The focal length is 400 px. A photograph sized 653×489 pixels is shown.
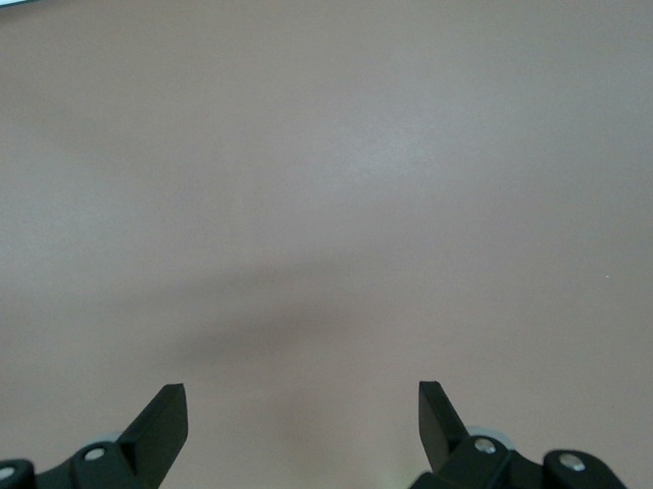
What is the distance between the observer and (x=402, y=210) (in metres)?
0.640

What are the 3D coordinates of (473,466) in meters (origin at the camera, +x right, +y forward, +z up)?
(0.037, 0.099, -0.056)

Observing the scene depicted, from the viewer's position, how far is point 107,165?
0.641 metres

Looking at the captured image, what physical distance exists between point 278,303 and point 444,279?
279 millimetres

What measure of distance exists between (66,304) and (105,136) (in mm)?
294

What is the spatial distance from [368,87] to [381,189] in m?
0.160

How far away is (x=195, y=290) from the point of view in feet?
2.180

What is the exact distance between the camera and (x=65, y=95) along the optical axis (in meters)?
0.627

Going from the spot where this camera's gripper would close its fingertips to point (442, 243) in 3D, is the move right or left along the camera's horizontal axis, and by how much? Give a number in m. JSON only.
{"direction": "right", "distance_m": 0.195}

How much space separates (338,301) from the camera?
662mm

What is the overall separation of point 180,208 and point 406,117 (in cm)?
39.3

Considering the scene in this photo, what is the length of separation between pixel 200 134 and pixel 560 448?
0.804 meters

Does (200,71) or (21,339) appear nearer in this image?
(200,71)

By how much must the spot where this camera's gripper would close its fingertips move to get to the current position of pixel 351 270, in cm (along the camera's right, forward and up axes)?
(4.8, 48.8, 2.0)

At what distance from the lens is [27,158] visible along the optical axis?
643 mm

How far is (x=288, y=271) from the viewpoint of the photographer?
2.153 ft

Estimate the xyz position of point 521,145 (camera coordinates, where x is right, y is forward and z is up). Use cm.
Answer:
(30.2, 61.4, 15.8)

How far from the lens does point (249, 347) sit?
2.214 feet

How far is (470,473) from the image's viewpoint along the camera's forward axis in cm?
9.7

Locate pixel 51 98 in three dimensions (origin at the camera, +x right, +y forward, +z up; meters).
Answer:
(-0.446, 0.629, 0.238)

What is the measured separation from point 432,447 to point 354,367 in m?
0.563

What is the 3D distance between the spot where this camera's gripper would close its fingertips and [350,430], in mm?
588

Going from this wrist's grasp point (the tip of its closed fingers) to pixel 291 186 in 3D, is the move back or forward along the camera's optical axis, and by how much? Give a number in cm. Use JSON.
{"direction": "forward", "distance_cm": 47.9}

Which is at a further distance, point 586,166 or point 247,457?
point 247,457
